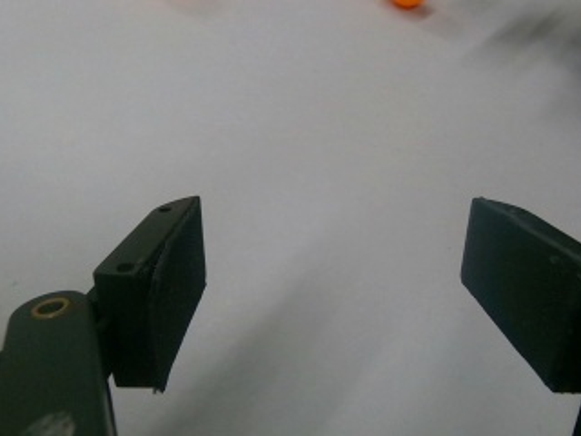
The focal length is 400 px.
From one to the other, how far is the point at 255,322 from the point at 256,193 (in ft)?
0.21

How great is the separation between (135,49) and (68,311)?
216mm

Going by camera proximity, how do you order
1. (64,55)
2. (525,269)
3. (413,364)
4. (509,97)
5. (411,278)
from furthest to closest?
(509,97)
(64,55)
(411,278)
(413,364)
(525,269)

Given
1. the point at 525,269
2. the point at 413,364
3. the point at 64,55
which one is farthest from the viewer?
the point at 64,55

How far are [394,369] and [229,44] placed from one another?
8.52 inches

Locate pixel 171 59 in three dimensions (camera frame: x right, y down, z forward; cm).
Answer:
(-7.2, -9.6, 23.8)

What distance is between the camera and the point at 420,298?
16.4 cm

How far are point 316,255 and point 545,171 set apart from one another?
0.15m

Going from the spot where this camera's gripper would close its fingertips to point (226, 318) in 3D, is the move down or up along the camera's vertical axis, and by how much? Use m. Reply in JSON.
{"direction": "down", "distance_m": 0.036}

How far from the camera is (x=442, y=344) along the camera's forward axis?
15.3 cm

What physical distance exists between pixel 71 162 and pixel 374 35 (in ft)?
0.73

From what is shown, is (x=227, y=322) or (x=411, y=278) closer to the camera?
(x=227, y=322)

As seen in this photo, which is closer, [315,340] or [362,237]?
[315,340]

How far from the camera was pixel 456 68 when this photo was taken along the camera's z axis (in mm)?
277

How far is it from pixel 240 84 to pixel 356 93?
2.80 inches

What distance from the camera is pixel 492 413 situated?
0.460 feet

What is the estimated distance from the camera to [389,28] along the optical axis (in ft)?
0.97

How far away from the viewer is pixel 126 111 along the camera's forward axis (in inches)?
8.16

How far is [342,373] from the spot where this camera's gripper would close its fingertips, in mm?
63

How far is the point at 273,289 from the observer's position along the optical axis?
0.16 m

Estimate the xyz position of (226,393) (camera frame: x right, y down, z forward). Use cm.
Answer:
(-2.2, 5.9, 13.3)

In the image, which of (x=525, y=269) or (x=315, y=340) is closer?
(x=525, y=269)

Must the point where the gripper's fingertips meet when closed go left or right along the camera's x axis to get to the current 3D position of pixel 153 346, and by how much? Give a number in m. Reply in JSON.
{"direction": "left", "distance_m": 0.036}

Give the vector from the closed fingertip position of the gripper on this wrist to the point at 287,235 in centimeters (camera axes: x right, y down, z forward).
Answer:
(-1.2, 0.6, 6.2)

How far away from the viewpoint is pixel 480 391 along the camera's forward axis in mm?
144

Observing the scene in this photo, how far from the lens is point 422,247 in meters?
0.18

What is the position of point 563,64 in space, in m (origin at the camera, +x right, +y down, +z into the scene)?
(0.211, -0.119, 0.300)
